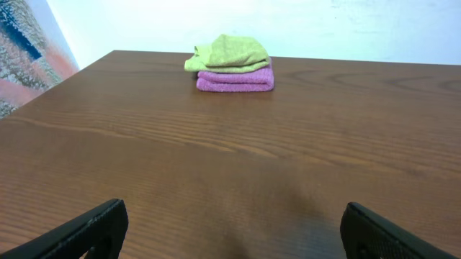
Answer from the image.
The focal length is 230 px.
tcp to the purple cloth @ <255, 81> along the approach axis, how far -> ~36.6 cm
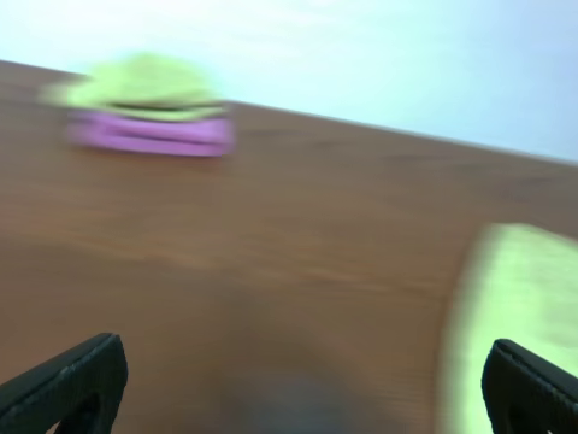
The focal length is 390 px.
tcp to the cloth @ <554, 295> along the approach axis, how far -> ~22.3 cm
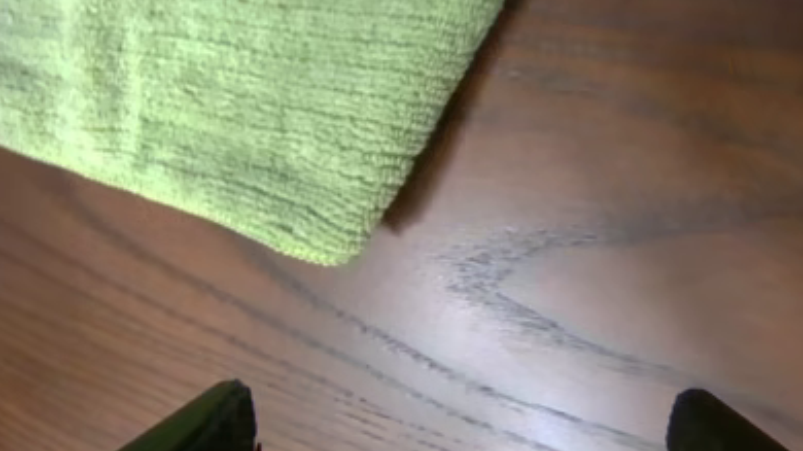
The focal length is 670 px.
tcp to the cloth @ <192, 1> along the approach axis, how far -> ~14.6 cm
